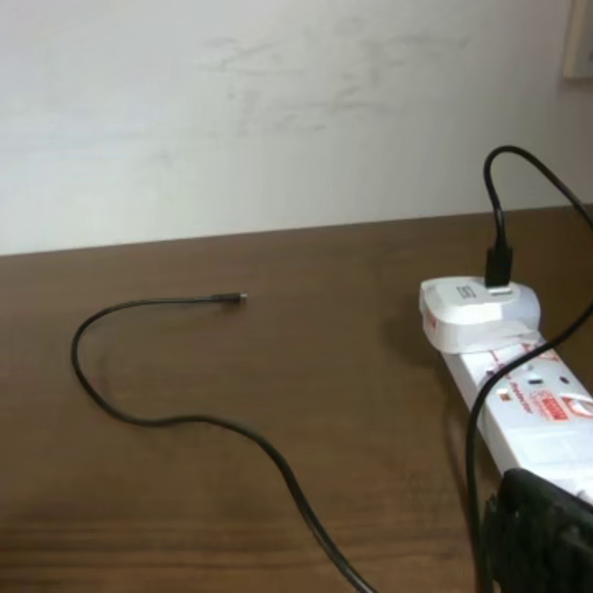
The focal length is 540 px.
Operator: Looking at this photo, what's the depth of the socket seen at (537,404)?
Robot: ~30.4 centimetres
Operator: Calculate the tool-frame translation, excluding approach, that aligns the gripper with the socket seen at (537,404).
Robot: right: 16.8 centimetres and down: 11.2 centimetres
